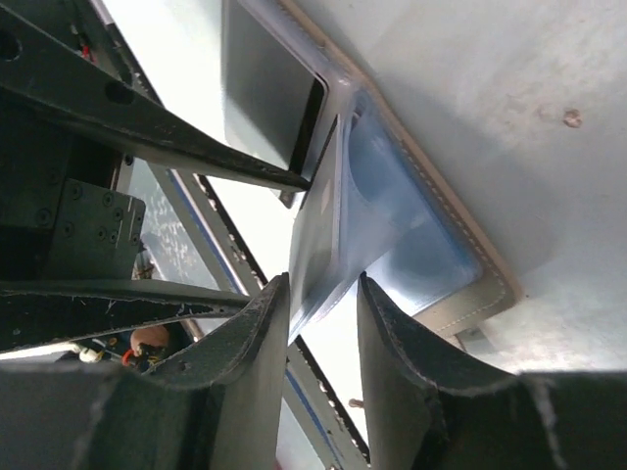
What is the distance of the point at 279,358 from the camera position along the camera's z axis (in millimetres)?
112

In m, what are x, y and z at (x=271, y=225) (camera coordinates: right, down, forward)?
(-0.025, -0.006, 0.260)

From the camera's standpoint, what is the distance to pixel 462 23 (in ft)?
0.335

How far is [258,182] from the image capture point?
176 mm

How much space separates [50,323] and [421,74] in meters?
0.138

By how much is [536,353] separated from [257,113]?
5.60 inches

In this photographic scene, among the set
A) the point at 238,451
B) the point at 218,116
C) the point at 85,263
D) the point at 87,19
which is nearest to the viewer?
the point at 238,451

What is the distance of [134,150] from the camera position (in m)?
0.160

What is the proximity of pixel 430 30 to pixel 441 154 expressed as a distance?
0.034 m

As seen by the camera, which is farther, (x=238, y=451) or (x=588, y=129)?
(x=588, y=129)

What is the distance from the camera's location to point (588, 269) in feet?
0.339

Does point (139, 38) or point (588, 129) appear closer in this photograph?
point (588, 129)

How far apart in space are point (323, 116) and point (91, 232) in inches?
4.19

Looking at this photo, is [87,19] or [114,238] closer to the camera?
[114,238]

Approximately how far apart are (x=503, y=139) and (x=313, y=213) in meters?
0.075

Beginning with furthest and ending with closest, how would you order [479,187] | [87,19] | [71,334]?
1. [87,19]
2. [71,334]
3. [479,187]

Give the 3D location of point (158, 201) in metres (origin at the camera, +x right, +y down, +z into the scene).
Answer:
(-0.181, -0.039, 0.497)

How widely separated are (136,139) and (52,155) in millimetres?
32

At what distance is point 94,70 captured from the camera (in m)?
0.136

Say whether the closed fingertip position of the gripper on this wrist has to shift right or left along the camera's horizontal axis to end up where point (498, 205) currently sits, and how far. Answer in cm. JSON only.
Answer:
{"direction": "right", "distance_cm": 4.9}

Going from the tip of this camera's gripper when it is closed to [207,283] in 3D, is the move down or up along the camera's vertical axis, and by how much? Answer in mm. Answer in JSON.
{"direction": "down", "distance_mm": 37}

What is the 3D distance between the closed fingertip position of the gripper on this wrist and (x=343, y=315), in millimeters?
91

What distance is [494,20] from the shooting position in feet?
0.313

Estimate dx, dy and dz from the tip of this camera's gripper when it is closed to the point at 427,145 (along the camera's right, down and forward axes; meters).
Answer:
(0.032, -0.045, -0.021)

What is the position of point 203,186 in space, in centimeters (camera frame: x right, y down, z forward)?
(-8.7, -3.8, 33.8)

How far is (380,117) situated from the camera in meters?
0.133

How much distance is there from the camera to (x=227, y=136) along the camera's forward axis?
0.768 ft
